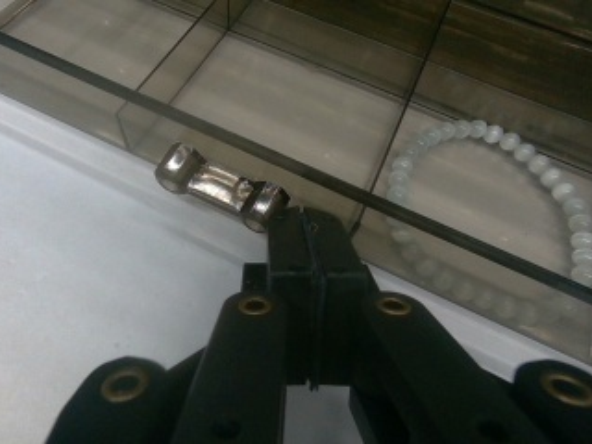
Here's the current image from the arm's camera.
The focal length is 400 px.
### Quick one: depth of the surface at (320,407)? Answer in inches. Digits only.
4

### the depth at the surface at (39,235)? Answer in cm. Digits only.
11

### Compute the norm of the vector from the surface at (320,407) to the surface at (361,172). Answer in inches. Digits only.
3

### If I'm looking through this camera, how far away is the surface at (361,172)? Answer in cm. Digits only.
13

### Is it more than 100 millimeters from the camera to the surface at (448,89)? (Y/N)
Y

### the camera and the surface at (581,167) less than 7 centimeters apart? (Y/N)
N

